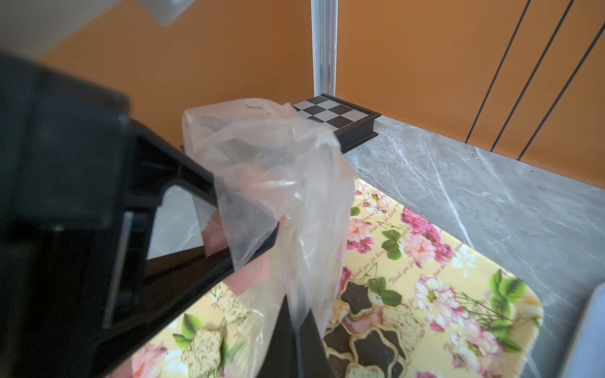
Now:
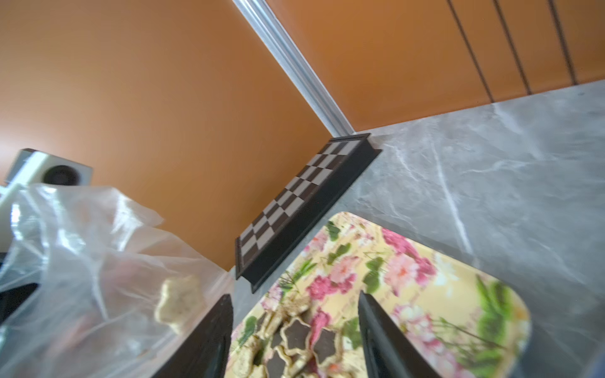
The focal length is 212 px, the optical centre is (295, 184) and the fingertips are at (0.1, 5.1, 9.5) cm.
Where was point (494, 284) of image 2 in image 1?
[512, 279]
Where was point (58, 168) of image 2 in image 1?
out of view
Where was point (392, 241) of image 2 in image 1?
[412, 221]
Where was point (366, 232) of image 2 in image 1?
[378, 204]
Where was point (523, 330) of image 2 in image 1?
[538, 312]
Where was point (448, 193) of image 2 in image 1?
[449, 199]
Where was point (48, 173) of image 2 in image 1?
out of view
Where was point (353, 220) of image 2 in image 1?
[364, 188]
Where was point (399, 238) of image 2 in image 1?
[424, 222]
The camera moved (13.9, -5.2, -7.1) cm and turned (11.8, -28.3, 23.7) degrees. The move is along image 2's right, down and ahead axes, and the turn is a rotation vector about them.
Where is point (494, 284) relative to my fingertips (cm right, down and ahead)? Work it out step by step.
In image 1: (512, 279)
Lens distortion: small
Corrected for the turn = (512, 279) rotated by (-11.8, 28.3, -23.7) degrees = (1309, 220)
Parallax in x = 1309 - 494 = 815 px
Pixels from centre = 1309 - 295 = 1014 px
Depth = (focal length * move right - pixels from centre * move ahead) / parallax = (212 * 13.9 - 1014 * (-7.1)) / 815 = (2946.8 - (-7199.4)) / 815 = 10146.2 / 815 = 12.4 cm
Right of the camera: about 11.7 cm
Down from the camera: about 5.5 cm
From the fingertips = (right, down, depth) - fingertips = (11.7, 5.5, 12.4) - (0.1, 5.1, 9.5) = (11.6, 0.4, 2.9) cm
If I closed now, would that point be between the fingertips? no
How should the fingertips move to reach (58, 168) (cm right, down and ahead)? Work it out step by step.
In image 1: out of view, so can't triangulate
Depth by eye: about 16.6 cm
Right of the camera: about -18.6 cm
Down from the camera: about -1.1 cm
From the fingertips = (right, down, depth) - fingertips = (-18.6, -1.1, 16.6) - (0.1, 5.1, 9.5) = (-18.7, -6.2, 7.1) cm
If I closed now, would that point be between the fingertips? no
